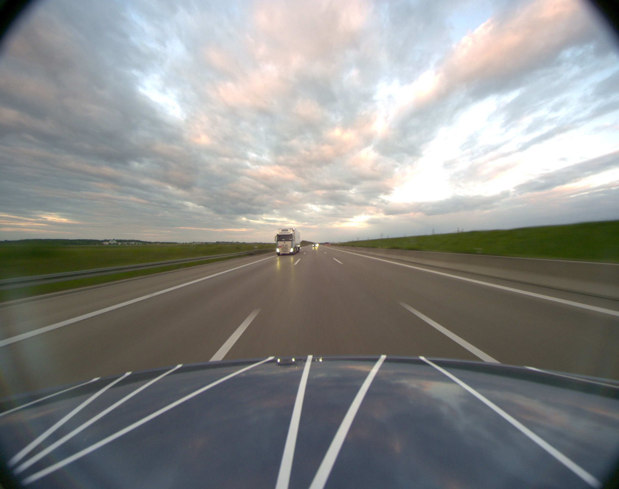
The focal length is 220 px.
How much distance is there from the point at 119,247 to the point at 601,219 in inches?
1924

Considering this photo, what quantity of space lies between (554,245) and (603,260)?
250 inches

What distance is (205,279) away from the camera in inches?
424

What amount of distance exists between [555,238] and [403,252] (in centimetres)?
2608

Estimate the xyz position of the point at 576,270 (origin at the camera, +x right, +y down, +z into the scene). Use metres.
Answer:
(7.15, 0.62, 5.85)

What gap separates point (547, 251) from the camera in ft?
86.3

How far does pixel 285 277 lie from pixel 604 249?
3250cm

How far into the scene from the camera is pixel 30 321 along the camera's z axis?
526 centimetres

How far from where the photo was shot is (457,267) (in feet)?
34.7

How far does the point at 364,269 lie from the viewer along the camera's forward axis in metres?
12.8

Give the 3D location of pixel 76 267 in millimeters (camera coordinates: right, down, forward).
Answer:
(-11497, 981, 10652)

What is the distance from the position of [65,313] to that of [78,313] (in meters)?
0.45

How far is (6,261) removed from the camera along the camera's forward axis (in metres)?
8.80

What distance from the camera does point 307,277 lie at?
10.8 metres

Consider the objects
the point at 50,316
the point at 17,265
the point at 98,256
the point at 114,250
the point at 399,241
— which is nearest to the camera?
the point at 50,316

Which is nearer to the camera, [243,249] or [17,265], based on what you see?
[17,265]

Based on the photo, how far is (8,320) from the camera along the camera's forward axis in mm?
5346

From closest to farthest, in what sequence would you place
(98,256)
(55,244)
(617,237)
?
(55,244)
(98,256)
(617,237)

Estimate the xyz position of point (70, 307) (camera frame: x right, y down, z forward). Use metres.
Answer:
(-7.00, 1.77, 6.33)

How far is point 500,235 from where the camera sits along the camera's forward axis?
3700 centimetres

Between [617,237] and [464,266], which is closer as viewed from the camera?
[464,266]

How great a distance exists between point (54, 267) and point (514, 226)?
53693 millimetres
